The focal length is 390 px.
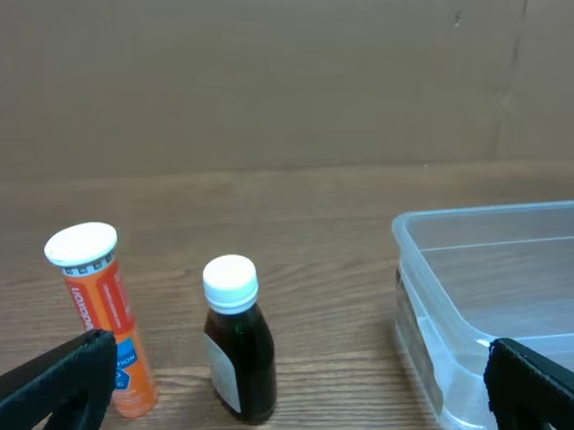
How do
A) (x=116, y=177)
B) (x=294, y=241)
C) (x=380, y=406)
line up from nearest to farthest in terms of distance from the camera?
(x=380, y=406) < (x=294, y=241) < (x=116, y=177)

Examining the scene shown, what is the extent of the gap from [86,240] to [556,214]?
33.4 cm

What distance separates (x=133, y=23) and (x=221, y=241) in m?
0.32

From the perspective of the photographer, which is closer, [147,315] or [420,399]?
[420,399]

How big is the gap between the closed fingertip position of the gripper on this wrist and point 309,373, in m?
0.21

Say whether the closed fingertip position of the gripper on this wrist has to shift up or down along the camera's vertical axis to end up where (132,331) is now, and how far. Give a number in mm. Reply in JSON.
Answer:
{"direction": "down", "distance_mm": 34}

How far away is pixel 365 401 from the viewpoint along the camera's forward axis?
0.869ft

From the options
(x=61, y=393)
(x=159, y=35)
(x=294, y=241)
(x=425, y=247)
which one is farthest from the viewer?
(x=159, y=35)

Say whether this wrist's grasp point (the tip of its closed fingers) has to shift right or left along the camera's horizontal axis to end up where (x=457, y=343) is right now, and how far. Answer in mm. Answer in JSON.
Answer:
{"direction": "right", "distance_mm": 82}

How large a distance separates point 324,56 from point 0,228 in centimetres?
47.3

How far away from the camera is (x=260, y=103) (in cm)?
57.0

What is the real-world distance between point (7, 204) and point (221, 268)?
46.9cm

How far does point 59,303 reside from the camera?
36.2 cm

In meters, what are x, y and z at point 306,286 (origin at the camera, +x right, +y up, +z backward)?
(0.019, -0.068, -0.372)

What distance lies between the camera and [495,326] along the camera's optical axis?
0.32 metres

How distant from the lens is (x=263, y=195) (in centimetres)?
54.0

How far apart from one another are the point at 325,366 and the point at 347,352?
0.85 inches

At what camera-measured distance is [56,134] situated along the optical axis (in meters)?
0.57

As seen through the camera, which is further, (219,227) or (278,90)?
(278,90)

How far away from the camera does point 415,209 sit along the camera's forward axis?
49.2cm

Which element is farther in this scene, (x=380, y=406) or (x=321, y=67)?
(x=321, y=67)

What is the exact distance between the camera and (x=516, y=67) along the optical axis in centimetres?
56.6

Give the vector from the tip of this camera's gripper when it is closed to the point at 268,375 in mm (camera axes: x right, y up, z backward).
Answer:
(-14, -64, -142)

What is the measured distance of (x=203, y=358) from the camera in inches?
11.88

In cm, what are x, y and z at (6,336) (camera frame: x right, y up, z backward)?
(-23.4, -10.1, -32.9)

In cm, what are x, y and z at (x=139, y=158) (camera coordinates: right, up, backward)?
(-22.4, 8.6, -59.7)

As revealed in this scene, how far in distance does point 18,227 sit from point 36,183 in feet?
0.46
